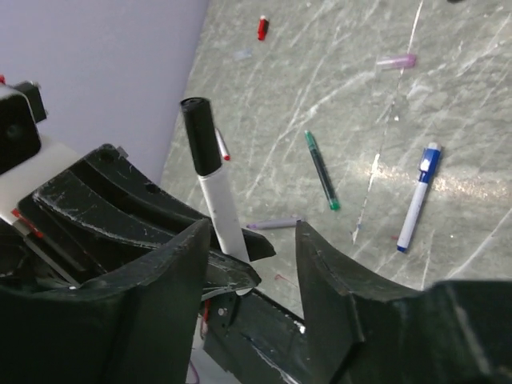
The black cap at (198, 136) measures 0.4 inches across.
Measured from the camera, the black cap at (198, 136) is 4.9 inches away.
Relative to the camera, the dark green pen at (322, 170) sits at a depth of 15.6 inches.
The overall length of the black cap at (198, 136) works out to 1.2 inches.
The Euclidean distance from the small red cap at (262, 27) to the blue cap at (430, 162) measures 14.9 inches.
